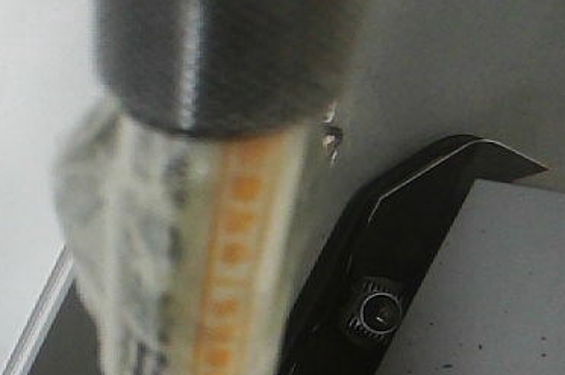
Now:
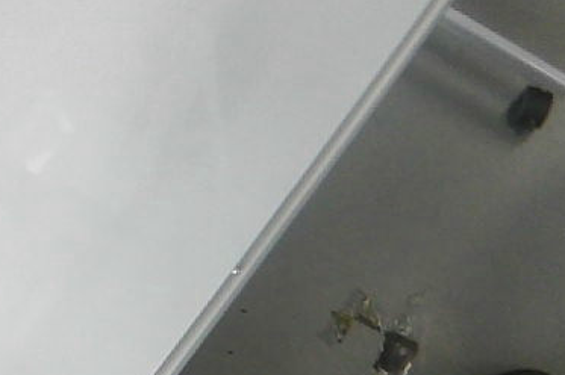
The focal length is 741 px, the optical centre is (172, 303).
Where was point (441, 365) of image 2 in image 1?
[367, 147]
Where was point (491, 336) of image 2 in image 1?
[414, 106]
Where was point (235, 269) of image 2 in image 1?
hidden
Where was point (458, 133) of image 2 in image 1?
out of view
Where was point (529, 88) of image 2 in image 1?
out of view
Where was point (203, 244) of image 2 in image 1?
[91, 72]
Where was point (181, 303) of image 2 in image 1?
hidden
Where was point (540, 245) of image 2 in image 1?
out of view
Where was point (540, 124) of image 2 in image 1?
out of view
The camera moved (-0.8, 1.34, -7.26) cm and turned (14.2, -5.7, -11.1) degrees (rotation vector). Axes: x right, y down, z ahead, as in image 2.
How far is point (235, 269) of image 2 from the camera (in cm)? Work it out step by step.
Same point in image 1: hidden, so can't triangulate
Depth: about 45.9 cm
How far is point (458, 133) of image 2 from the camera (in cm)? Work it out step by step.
Same point in image 1: out of view, so can't triangulate
Depth: about 116.4 cm
